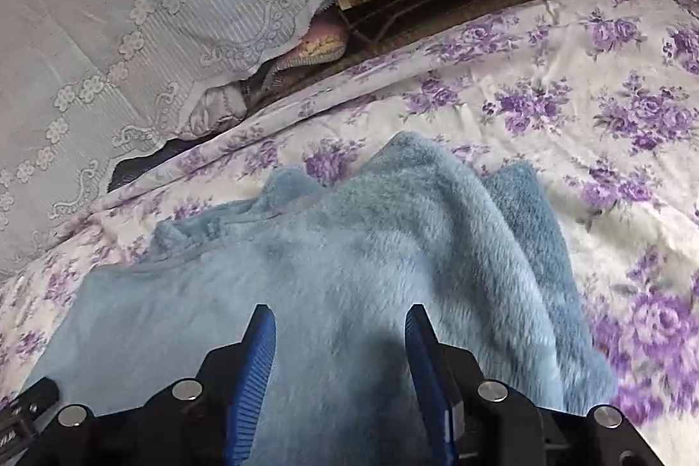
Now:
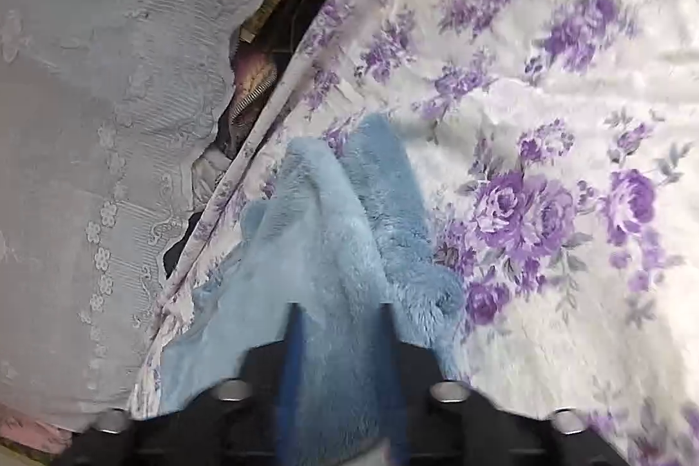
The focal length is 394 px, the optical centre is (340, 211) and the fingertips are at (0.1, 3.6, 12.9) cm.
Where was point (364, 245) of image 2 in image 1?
[538, 300]
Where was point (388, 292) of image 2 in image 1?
[561, 370]
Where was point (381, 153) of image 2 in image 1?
[542, 210]
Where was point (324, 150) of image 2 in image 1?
[465, 169]
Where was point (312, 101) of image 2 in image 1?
[414, 104]
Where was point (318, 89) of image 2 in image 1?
[428, 97]
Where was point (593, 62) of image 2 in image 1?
out of view
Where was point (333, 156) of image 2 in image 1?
[480, 184]
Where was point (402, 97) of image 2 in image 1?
[543, 161]
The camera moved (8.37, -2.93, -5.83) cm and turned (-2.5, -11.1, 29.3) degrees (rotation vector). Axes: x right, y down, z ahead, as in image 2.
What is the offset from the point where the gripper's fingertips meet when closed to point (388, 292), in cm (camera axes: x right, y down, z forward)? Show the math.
Match in image 1: (561, 370)
Lens distortion: too large to triangulate
Depth ≈ 14.6 cm
Right of the camera = (x - centre x) × depth / focal length = (388 - 340) × 14.6 / 394 = 1.8 cm
Down from the camera = (y - centre y) × depth / focal length = (292 - 211) × 14.6 / 394 = 3.0 cm
From the fingertips = (right, down, depth) - fingertips = (1.8, 3.0, 14.6) - (0.1, 3.6, 12.9) = (1.7, -0.6, 1.7) cm
Would the fingertips close on that exact spot? no
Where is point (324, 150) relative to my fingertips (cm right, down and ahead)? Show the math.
Match in image 1: (465, 169)
Lens distortion: small
Corrected for the turn = (465, 169) rotated by (2.5, 11.1, -29.3) degrees = (508, 67)
Disparity in x = 508 - 324 = 184 px
Pixels from centre = 508 - 340 = 168 px
Depth = (focal length × move right - pixels from centre × move ahead) / disparity = (394 × 8.37 - 168 × (-5.83)) / 184 = (3297.78 - (-979.44)) / 184 = 4277.22 / 184 = 23.2 cm
Right of the camera = (x - centre x) × depth / focal length = (324 - 340) × 23.2 / 394 = -0.9 cm
Down from the camera = (y - centre y) × depth / focal length = (150 - 211) × 23.2 / 394 = -3.6 cm
From the fingertips = (right, down, depth) - fingertips = (-0.9, -3.6, 23.2) - (0.1, 3.6, 12.9) = (-1.0, -7.2, 10.3) cm
Would the fingertips close on that exact spot? no
